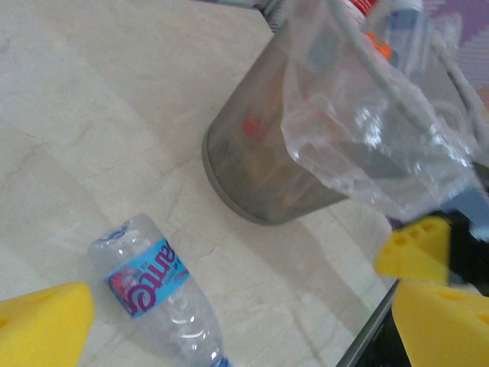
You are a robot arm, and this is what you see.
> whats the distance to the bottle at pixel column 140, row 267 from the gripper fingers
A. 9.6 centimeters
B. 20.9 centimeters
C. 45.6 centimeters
B. 20.9 centimeters
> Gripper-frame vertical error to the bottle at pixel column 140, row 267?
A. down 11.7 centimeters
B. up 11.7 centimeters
A. down 11.7 centimeters
